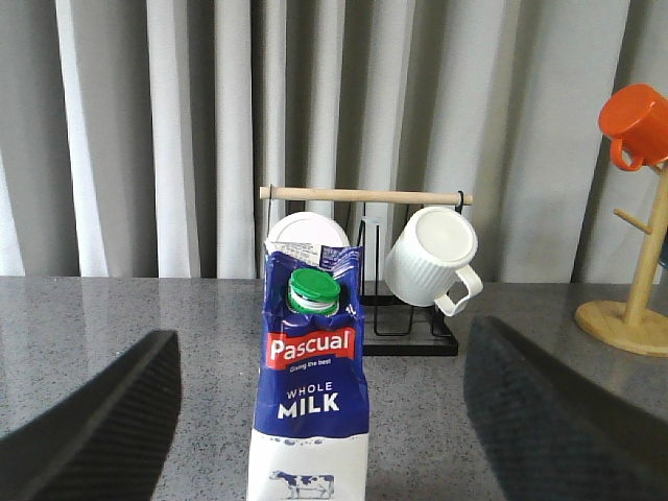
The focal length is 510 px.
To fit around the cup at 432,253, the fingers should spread 9.8 cm.
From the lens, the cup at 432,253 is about 52.7 cm away.
